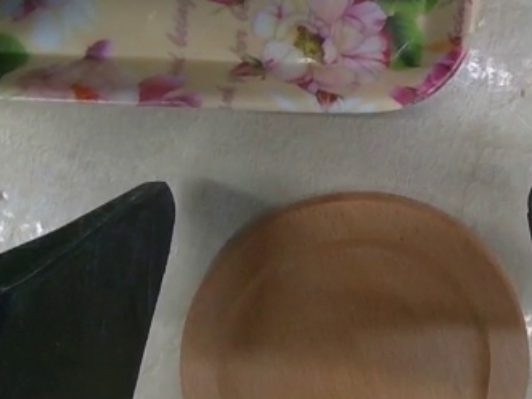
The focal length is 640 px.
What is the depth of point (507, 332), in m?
0.163
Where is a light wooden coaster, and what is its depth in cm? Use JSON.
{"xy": [354, 343], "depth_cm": 16.3}
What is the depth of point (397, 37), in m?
0.158
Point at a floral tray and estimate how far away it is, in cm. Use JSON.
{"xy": [365, 39], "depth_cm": 15.8}
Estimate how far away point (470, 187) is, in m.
0.165
